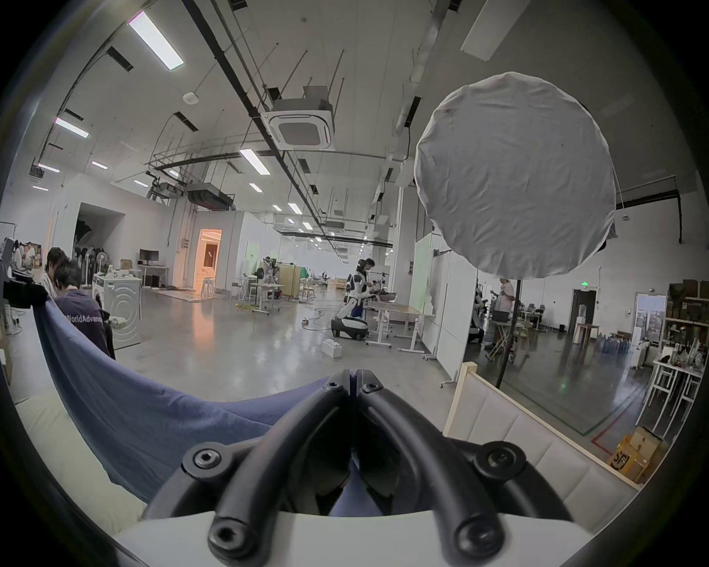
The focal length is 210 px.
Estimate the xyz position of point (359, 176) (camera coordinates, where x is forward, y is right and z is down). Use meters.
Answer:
(6.358, 0.169, -3.555)

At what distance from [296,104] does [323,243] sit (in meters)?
5.014

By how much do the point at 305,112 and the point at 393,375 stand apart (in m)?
3.674

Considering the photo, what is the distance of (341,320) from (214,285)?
4.894 m

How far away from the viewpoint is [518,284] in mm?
948

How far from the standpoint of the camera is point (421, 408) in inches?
68.80

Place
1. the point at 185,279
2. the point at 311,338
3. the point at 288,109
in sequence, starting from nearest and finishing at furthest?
the point at 288,109
the point at 311,338
the point at 185,279

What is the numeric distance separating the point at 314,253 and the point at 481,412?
6875 mm

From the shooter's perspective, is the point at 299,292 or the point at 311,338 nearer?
the point at 311,338

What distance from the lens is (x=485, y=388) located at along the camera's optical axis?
61.5cm

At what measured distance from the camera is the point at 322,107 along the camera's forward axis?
2.177m

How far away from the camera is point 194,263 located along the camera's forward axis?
584.8 centimetres

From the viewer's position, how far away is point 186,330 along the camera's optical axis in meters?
2.811

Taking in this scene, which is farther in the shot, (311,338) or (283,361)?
(311,338)

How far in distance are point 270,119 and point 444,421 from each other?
4149mm

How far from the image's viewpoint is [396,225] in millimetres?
5946

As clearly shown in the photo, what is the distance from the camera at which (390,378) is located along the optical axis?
2424 mm

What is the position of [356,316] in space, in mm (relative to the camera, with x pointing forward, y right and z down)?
(4291, 37, 677)

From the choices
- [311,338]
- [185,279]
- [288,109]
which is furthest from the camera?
[185,279]

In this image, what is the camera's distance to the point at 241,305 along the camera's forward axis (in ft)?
16.808

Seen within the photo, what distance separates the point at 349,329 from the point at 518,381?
311.4 centimetres

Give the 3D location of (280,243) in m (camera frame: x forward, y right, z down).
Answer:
(7.048, -2.631, -1.428)
